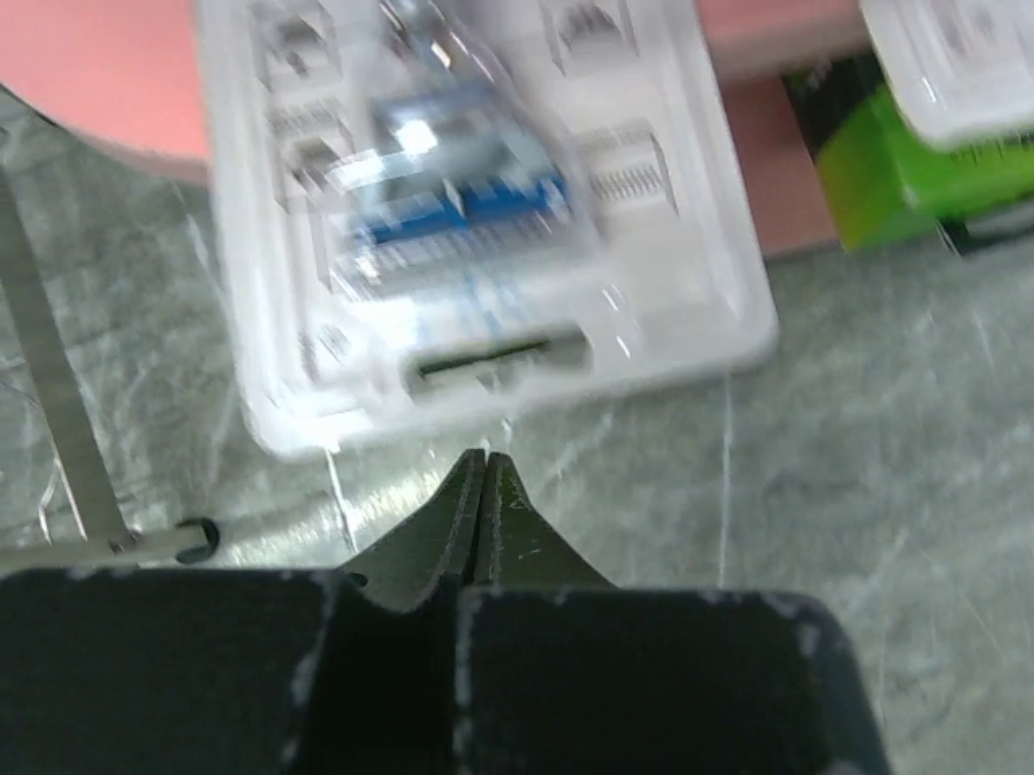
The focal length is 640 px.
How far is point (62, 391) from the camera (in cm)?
29.2
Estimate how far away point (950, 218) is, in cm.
25.1
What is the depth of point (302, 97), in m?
0.132
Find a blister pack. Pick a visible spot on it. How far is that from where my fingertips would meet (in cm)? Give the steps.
Where the fingertips would meet: at (489, 466), depth: about 14.9 cm
Blister pack: at (482, 213), depth: about 12.0 cm
Ahead = object depth - fingertip depth = 12.0 - 14.9 = -2.9 cm
Right of the fingertips: about 0.0 cm
Down from the fingertips: about -5.1 cm
Straight-line distance = sqrt(ahead^2 + right^2 + down^2) = sqrt((-2.9)^2 + 0.0^2 + (-5.1)^2) = 5.9 cm
